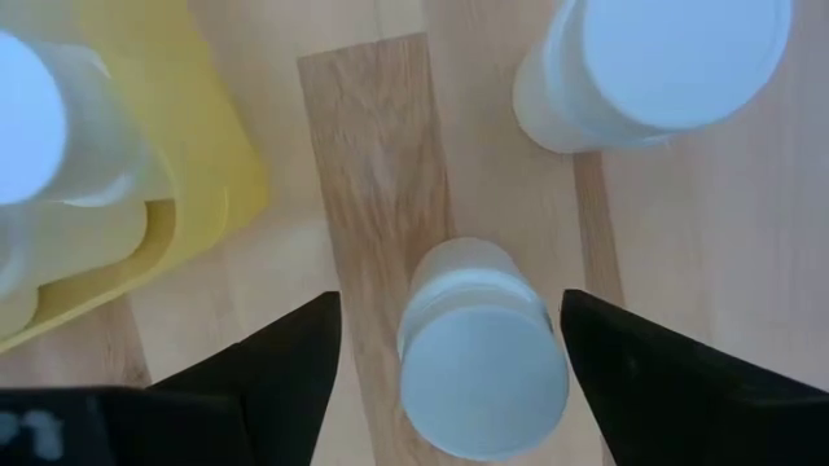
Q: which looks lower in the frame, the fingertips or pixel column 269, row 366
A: Pixel column 269, row 366 is lower in the frame.
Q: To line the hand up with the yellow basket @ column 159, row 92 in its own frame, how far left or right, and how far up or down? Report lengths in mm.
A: The sideways and vertical offset from the gripper's axis to the yellow basket @ column 159, row 92 is 72 mm left and 54 mm up.
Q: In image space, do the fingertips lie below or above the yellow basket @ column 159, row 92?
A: In the image, the fingertips are below the yellow basket @ column 159, row 92.
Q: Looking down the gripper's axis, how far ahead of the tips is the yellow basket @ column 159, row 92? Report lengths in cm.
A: The yellow basket @ column 159, row 92 lies ahead of the gripper tips, along the gripper axis, by 1 cm.
